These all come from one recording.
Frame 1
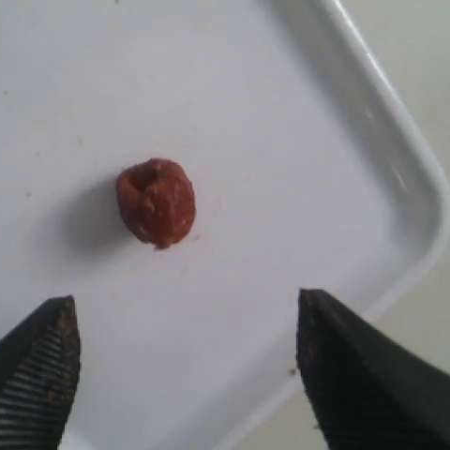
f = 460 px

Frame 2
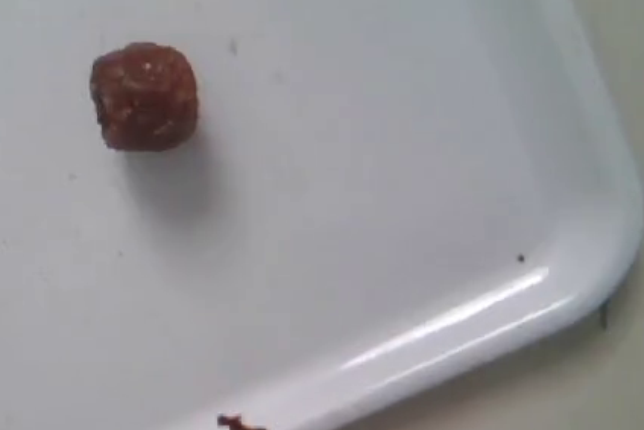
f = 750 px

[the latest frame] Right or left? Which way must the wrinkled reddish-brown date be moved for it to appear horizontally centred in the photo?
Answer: Right.
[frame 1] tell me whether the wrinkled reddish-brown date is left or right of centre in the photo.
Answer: Left.
